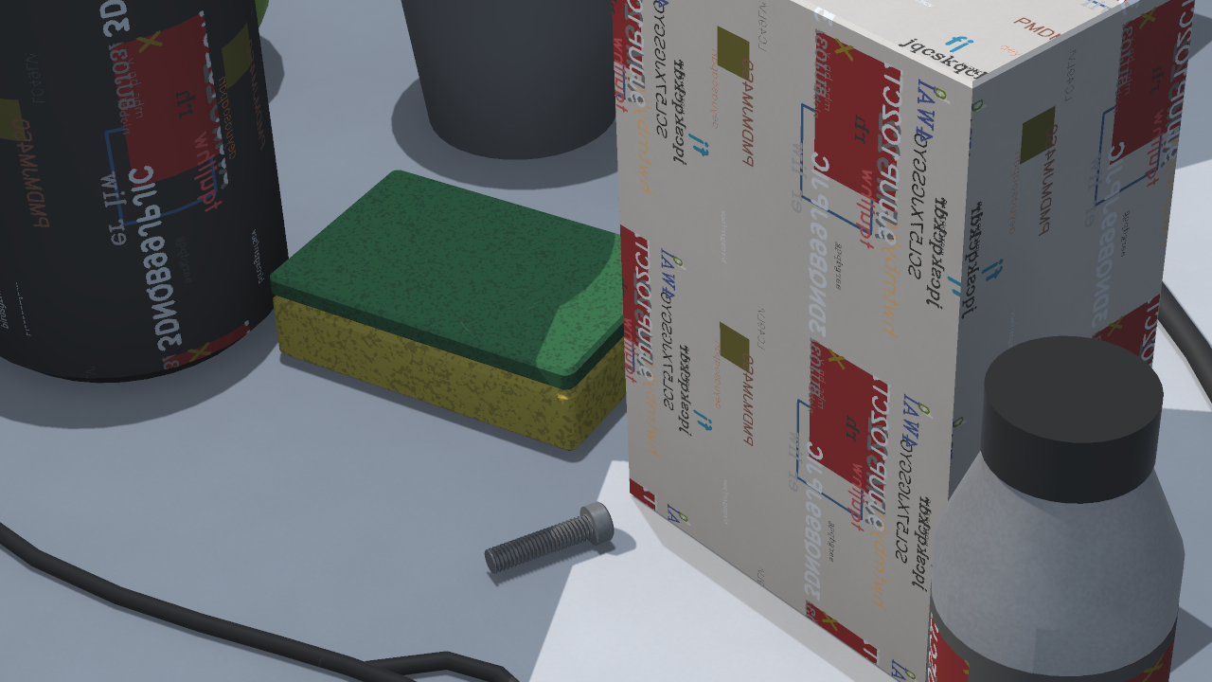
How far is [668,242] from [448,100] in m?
0.187

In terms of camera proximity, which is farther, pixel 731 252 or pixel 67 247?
pixel 67 247

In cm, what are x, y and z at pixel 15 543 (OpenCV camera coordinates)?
(-13.5, 4.6, 57.1)

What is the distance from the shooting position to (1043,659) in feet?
1.417

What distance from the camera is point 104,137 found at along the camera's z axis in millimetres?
578

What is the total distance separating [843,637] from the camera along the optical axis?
1.767 ft

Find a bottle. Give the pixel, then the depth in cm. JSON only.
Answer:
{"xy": [1059, 527], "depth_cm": 42.3}

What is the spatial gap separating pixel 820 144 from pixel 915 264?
2.9 centimetres

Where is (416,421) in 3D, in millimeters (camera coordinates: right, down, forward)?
(-46, 20, 608)

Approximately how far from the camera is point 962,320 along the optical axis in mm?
465

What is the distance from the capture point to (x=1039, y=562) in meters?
0.425

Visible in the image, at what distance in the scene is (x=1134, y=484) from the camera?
42.2 centimetres

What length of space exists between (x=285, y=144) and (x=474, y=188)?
0.061 m

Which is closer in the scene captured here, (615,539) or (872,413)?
(872,413)

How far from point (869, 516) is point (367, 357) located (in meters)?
0.154

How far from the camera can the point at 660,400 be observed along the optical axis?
0.555 meters

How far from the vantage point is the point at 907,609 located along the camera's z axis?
0.516m

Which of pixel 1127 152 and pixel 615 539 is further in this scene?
pixel 615 539
